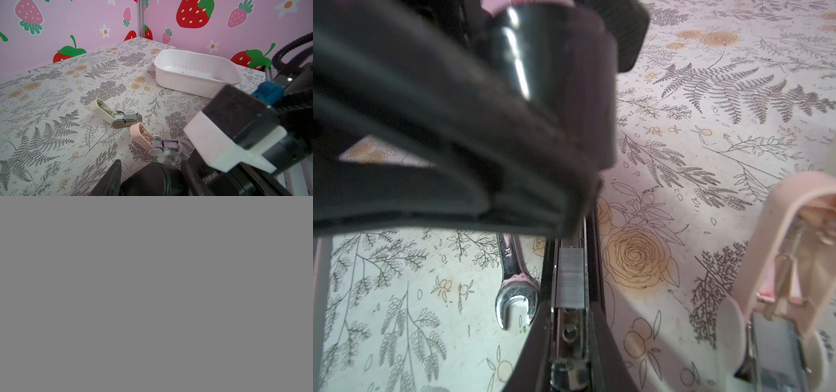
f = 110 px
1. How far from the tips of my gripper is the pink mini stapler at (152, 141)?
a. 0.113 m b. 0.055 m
a
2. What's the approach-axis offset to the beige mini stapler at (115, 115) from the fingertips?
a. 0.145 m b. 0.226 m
a
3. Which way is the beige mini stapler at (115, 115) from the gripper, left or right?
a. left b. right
a
